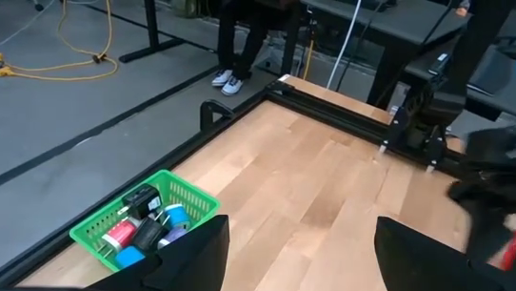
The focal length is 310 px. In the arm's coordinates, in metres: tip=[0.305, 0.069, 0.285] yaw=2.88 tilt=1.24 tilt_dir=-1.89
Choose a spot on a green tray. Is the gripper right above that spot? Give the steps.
Green tray: pixel (179, 192)
Where the gripper would land: below the picture
Error right in the picture ≈ -0.110 m
Error up in the picture ≈ 0.267 m
Picture right, in the arm's axes = (cos(yaw), sin(yaw)) = (cos(2.88), sin(2.88)) = (-0.966, 0.259)
Picture up, in the arm's axes = (-sin(yaw), cos(yaw)) = (-0.259, -0.966)
Move = error right * picture right + error up * picture up = -0.110 * (-0.966, 0.259) + 0.267 * (-0.259, -0.966) = (0.037, -0.286) m
Goal = tip + move = (0.305, 0.069) + (0.037, -0.286) = (0.342, -0.217) m
Distance to move = sqrt(0.037^2 + (-0.286)^2) = 0.288 m
Lined up (within 0.02 m)? 0.288 >= 0.02, so no
